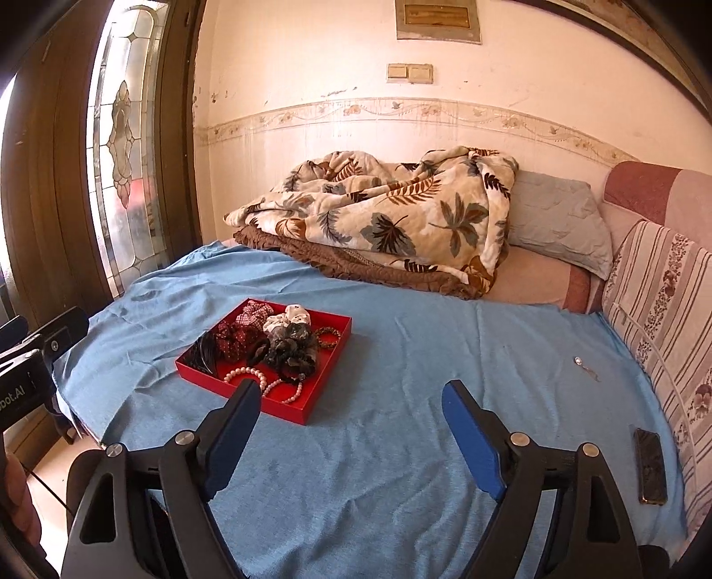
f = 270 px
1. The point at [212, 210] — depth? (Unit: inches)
50.5
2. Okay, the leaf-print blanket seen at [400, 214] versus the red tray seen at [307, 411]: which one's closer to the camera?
red tray
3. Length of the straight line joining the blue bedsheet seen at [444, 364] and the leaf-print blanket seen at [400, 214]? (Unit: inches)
15.4
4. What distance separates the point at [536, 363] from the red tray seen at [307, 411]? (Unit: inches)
16.9
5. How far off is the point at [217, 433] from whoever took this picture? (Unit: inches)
3.0
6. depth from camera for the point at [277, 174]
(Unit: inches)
42.1
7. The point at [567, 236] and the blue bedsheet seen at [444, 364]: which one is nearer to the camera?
blue bedsheet seen at [444, 364]
